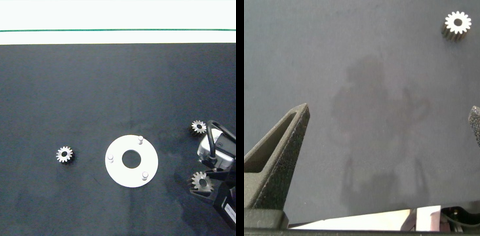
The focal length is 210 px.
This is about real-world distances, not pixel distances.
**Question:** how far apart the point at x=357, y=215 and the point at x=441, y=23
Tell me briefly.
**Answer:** Just about 13.8 in.

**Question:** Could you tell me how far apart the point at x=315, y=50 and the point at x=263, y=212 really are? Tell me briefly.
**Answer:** Roughly 14.0 in.

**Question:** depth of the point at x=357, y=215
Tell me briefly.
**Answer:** It's 12.5 in away.

